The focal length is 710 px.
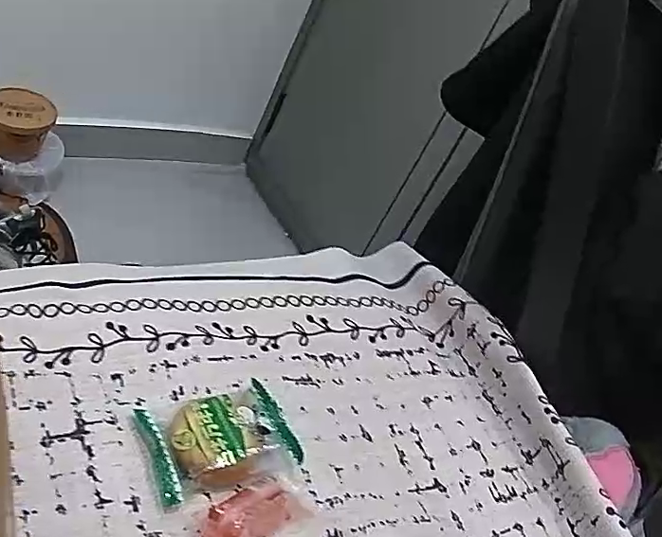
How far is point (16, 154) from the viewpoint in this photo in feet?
3.751

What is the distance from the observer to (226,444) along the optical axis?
1.167 feet

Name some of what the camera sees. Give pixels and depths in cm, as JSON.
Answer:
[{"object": "tablecloth", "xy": [420, 420], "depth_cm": 46.1}]

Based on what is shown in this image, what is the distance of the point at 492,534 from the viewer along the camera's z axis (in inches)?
16.18

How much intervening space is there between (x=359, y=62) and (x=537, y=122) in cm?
83.7

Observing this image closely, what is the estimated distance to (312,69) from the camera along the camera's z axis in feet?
4.745

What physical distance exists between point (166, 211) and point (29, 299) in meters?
0.988

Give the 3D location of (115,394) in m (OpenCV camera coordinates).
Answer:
(-0.121, 0.070, 0.380)

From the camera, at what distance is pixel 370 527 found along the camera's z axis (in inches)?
14.59

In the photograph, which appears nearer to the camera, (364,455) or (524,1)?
(364,455)

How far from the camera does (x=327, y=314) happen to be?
499 mm

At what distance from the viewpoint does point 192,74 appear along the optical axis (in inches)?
55.68

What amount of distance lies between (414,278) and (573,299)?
5.86 inches

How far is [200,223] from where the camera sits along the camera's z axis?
1391 millimetres

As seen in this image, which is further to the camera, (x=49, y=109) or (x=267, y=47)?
(x=267, y=47)

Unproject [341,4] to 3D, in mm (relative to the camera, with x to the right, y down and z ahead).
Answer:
(42, -537, 1366)

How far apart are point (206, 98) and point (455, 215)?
89.5 cm

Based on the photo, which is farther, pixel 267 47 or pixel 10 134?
pixel 267 47
